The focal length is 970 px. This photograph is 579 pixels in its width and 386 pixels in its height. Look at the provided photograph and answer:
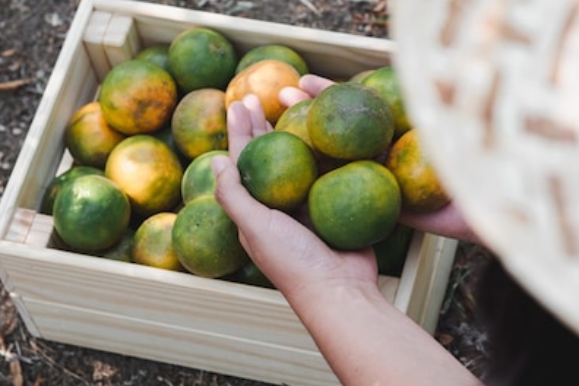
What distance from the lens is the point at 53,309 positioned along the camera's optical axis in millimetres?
2740

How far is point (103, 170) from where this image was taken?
2613 millimetres

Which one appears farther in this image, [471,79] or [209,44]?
[209,44]

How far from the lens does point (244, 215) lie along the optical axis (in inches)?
83.7

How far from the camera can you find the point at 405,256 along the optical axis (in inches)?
94.3

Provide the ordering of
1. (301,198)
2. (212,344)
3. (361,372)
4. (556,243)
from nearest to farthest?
(556,243), (361,372), (301,198), (212,344)

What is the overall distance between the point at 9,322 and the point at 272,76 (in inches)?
50.7

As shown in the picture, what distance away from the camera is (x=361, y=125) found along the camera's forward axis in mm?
2128

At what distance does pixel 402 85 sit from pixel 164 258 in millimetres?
1379

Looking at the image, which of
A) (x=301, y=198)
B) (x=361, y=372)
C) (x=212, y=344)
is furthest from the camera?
(x=212, y=344)

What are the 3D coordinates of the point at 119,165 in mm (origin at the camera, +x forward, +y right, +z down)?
(2464, -428, -68)

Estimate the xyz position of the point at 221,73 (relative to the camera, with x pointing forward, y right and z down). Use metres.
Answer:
(2.60, -0.18, -0.32)

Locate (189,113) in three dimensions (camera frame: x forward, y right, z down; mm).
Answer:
(2506, -257, -205)

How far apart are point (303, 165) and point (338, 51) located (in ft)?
1.77

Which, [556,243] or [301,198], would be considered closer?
[556,243]

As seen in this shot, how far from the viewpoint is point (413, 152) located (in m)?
2.20

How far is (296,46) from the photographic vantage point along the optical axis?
104 inches

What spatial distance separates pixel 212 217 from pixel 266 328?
379 millimetres

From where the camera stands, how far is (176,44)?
261 centimetres

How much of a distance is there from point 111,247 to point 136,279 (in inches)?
7.1

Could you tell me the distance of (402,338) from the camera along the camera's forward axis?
187cm

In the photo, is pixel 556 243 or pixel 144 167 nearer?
pixel 556 243

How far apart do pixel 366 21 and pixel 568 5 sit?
259 centimetres
